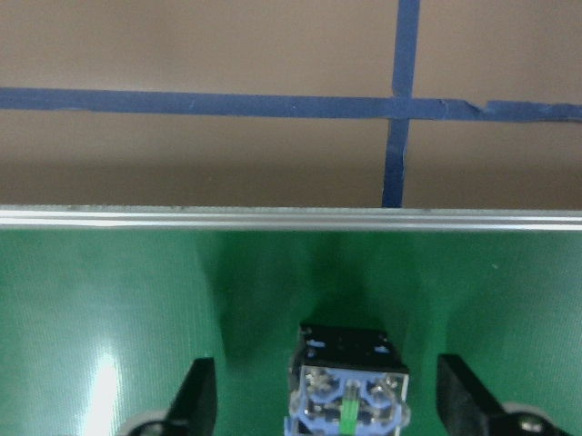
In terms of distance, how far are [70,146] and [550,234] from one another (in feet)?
0.693

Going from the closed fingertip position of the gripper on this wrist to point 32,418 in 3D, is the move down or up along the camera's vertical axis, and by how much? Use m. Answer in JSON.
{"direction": "down", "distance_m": 0.019}

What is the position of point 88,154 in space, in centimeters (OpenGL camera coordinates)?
(-10.0, 3.1, -20.7)

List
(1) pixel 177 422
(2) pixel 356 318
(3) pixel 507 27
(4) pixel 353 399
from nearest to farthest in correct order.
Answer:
(1) pixel 177 422 → (4) pixel 353 399 → (2) pixel 356 318 → (3) pixel 507 27

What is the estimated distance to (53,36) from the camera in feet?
0.640

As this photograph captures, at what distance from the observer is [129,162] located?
8.20 inches

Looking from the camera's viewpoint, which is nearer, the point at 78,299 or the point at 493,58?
the point at 78,299

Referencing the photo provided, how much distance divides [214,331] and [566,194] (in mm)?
186

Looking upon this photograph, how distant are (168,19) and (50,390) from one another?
0.164 metres

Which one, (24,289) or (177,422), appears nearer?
(177,422)

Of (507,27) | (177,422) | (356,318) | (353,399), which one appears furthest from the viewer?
(507,27)

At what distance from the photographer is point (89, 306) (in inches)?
5.97

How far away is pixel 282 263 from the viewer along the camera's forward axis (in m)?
0.149

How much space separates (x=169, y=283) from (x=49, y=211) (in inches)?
1.96

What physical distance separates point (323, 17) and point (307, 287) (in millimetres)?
126

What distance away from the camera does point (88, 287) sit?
0.150 metres

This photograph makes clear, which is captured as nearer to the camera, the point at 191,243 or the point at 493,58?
the point at 191,243

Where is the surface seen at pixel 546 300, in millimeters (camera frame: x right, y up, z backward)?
(92, -30, -153)

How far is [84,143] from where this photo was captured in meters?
0.206

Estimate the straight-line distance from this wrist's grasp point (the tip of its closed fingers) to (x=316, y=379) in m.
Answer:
0.030

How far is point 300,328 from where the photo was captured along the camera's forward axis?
0.152 meters

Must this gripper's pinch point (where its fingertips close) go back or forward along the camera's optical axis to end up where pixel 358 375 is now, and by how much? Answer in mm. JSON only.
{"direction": "back", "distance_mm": 29}

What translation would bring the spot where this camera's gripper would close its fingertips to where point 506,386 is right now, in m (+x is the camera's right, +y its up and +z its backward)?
(0.069, -0.006, 0.000)

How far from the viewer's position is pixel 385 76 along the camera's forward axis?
20.1 cm

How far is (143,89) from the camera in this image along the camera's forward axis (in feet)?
0.659

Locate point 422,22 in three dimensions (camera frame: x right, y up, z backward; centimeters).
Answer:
(6.0, 9.1, -19.6)

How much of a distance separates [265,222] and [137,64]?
0.362ft
